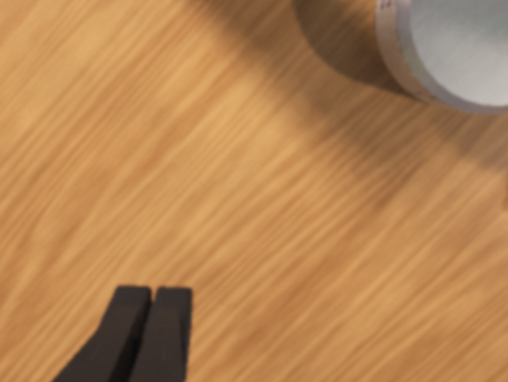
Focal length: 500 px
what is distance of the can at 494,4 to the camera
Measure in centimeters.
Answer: 20.2 cm
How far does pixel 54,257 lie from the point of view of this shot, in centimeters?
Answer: 24.8 cm
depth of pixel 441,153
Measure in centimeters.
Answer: 25.1 cm
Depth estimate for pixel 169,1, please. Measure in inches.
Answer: 8.8 in
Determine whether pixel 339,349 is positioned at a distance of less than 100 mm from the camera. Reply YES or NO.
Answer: NO
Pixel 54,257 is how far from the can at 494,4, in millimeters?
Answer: 224 mm
